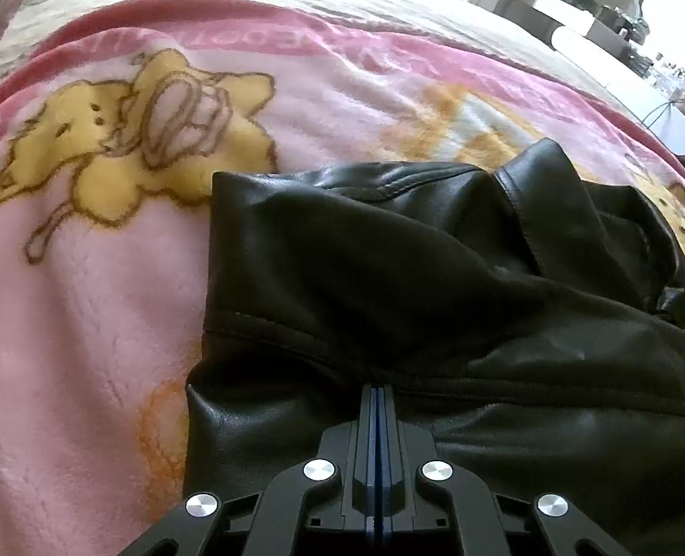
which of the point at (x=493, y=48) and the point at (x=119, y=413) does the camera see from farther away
Comparing the point at (x=119, y=413) and the point at (x=493, y=48), the more distant object is the point at (x=493, y=48).
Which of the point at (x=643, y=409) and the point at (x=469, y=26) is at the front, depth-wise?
Of the two, the point at (x=643, y=409) and the point at (x=469, y=26), the one nearest the camera is the point at (x=643, y=409).
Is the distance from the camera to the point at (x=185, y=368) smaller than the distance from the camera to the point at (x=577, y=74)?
yes
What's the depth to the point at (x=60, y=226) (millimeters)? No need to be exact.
The camera is separated from the point at (x=60, y=226) by 130 mm.
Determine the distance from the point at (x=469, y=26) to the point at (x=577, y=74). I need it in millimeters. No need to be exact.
The 3D distance between the point at (x=469, y=26) and the point at (x=577, y=74) comes to 340 mm.
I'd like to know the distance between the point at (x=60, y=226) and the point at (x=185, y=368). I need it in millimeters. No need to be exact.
The straight-line distance between the point at (x=60, y=226) and the point at (x=185, y=368) is 96 mm.
